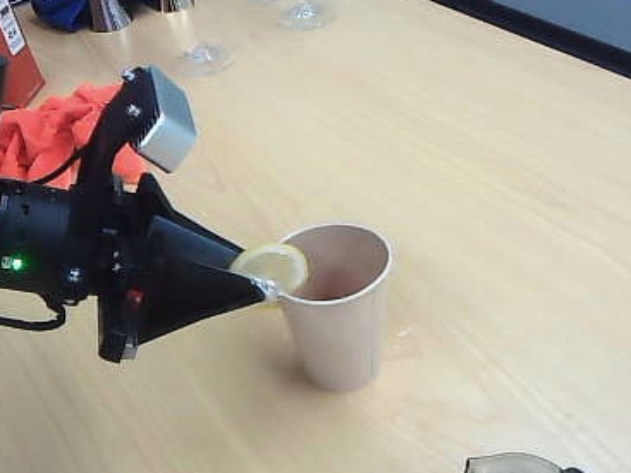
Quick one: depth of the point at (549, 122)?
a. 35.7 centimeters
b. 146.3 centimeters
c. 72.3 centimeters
c
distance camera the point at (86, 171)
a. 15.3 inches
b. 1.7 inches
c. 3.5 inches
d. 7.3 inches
a
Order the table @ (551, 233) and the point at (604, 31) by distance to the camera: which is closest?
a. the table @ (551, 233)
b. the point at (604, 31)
a
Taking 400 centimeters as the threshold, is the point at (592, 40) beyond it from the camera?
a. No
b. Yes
a
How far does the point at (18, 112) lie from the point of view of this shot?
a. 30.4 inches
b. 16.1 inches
a
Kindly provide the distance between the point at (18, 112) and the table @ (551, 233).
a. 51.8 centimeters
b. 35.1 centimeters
a
